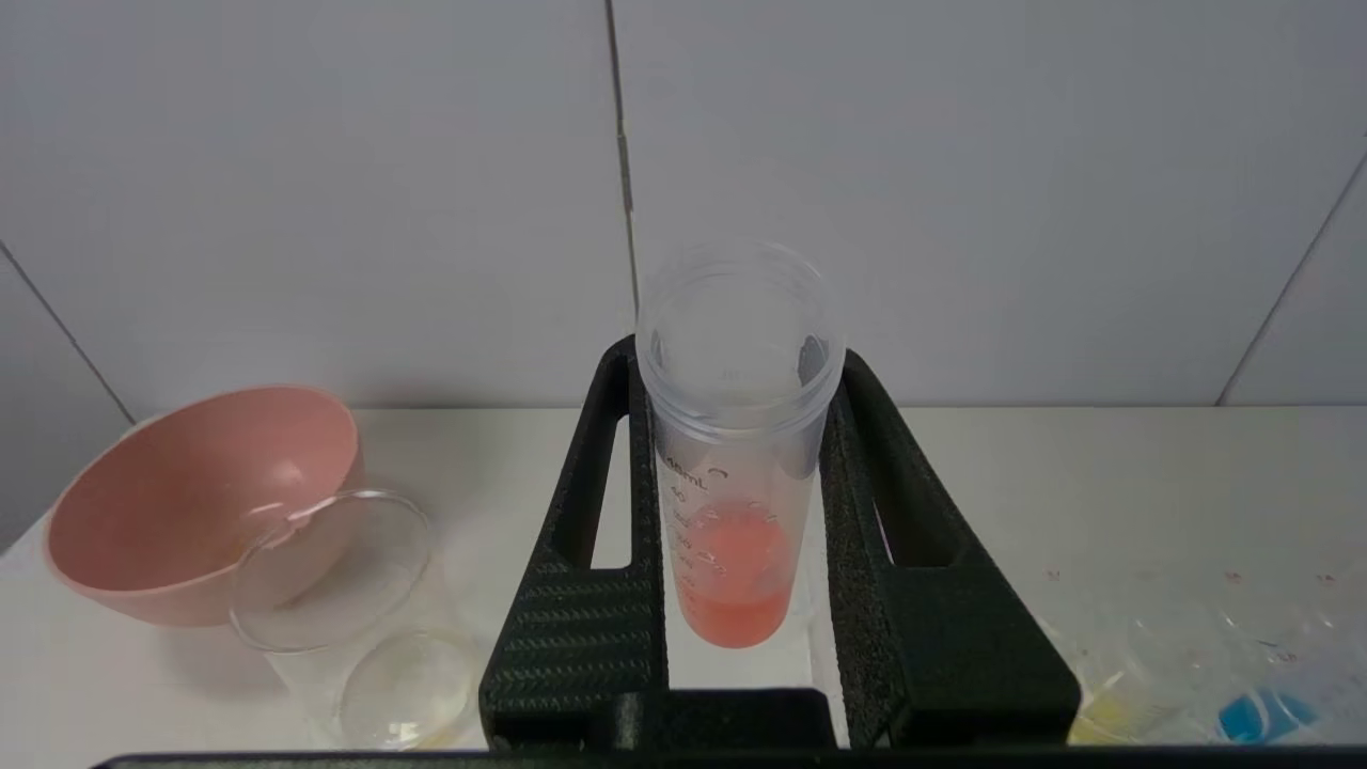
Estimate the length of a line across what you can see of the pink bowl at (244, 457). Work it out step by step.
Actual span ≈ 14.9 cm
Edges: (100, 601), (310, 388)
Span in pixels = sqrt((310 - 100)^2 + (601 - 388)^2) = 299 px
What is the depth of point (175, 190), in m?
0.41
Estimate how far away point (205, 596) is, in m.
0.32
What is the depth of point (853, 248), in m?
0.42
